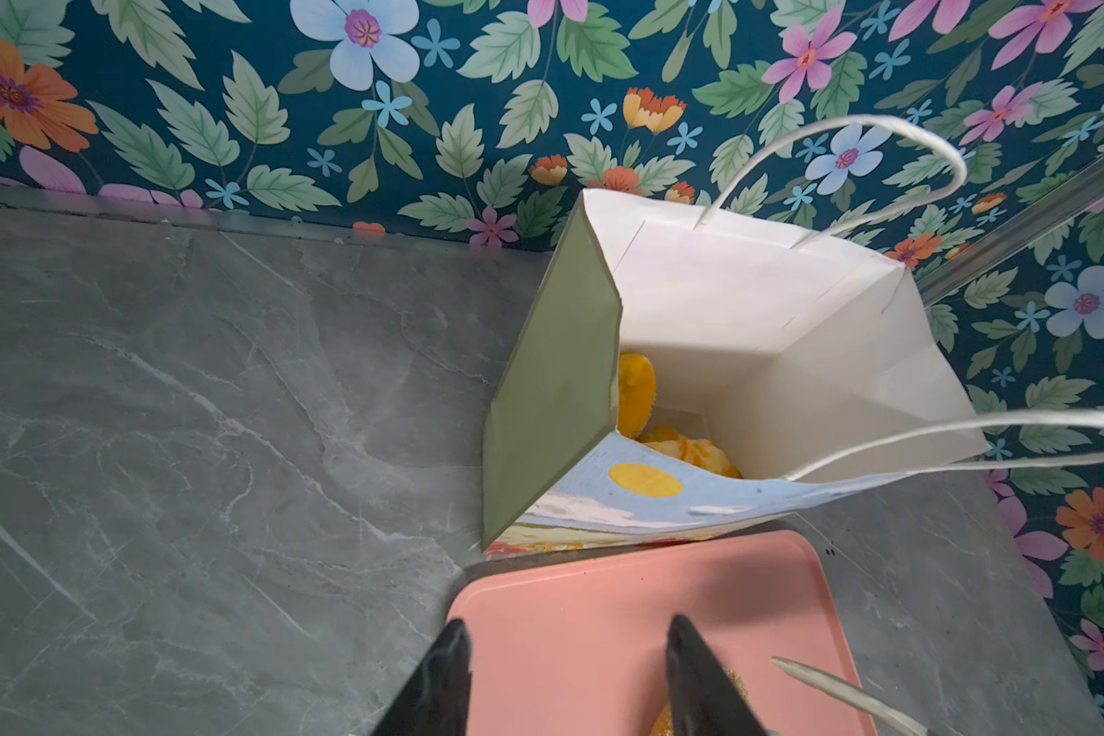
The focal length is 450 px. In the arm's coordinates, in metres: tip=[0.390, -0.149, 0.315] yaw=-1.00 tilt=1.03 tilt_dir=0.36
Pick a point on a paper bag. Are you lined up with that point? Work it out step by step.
Paper bag: pixel (756, 312)
Spot straight below the gripper: (435, 665)
Gap right in the picture ≈ 0.168 m
Gap up in the picture ≈ 0.193 m
Picture right, in the arm's axes = (cos(yaw), sin(yaw)) = (cos(-1.00), sin(-1.00)) = (0.540, -0.841)
Picture up, in the arm's axes = (-sin(yaw), cos(yaw)) = (0.841, 0.540)
Move = gap right · picture right + gap up · picture up = 0.168 · (0.540, -0.841) + 0.193 · (0.841, 0.540) = (0.253, -0.037) m
Goal = tip + move = (0.390, -0.149) + (0.253, -0.037) = (0.643, -0.186) m
Distance to move = √(0.253² + (-0.037)²) = 0.256 m
Lined up (within 0.02 m)? 0.256 ≥ 0.02, so no
